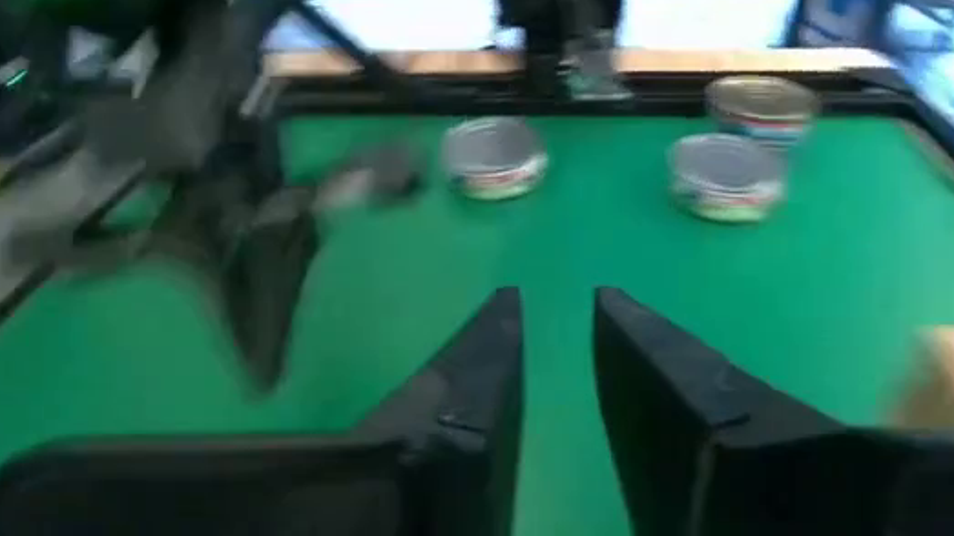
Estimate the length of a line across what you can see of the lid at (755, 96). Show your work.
Actual size ≈ 9.8 cm
Edge pixels: (706, 92), (817, 102)
Apparent size = √((817 − 706)² + (102 − 92)²) = 111 px
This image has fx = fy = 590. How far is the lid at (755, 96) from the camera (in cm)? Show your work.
Depth = focal length × actual size ÷ apparent size = 590 × 9.8 ÷ 111 = 52.1 cm
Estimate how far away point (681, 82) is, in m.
0.633
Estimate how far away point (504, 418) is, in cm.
6.8
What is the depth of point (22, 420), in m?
0.336
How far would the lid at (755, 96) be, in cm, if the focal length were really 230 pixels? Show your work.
Depth = focal length × actual size ÷ apparent size = 230 × 9.8 ÷ 111 = 20.3 cm
